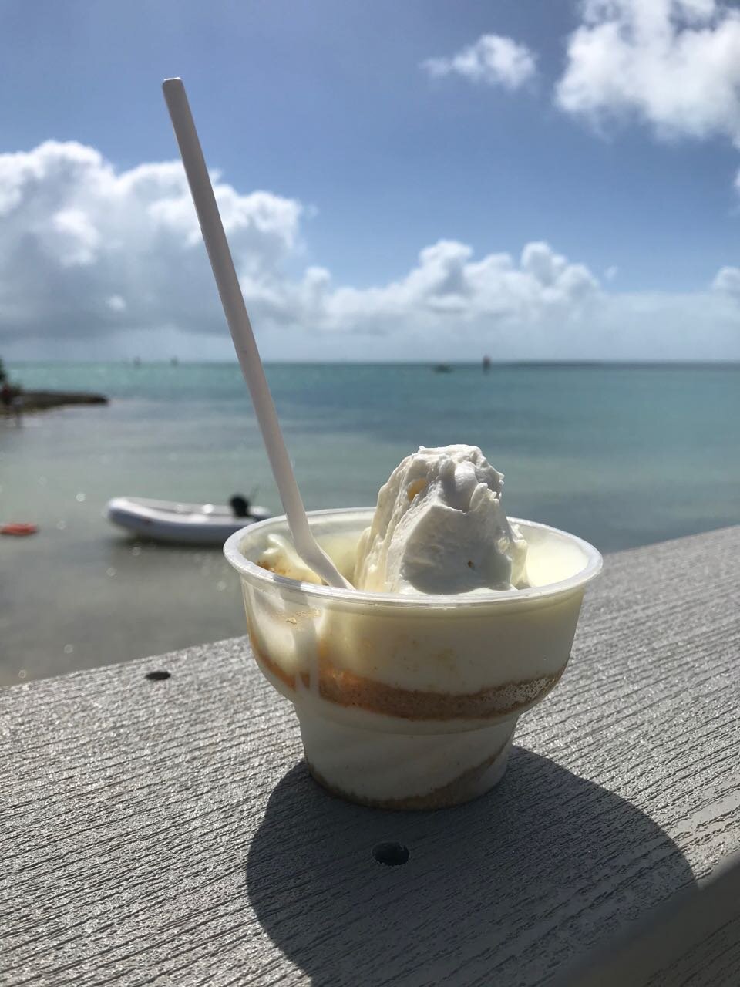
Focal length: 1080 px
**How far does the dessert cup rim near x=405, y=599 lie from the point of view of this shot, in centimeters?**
26.8 centimeters.

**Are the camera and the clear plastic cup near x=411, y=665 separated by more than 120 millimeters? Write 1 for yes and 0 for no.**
1

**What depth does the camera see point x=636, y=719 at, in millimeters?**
349 millimeters.

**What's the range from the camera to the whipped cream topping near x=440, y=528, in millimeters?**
300 millimeters.

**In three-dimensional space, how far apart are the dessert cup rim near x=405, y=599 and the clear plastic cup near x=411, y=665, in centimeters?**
1.8 centimeters.

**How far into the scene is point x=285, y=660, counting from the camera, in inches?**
11.6 inches.

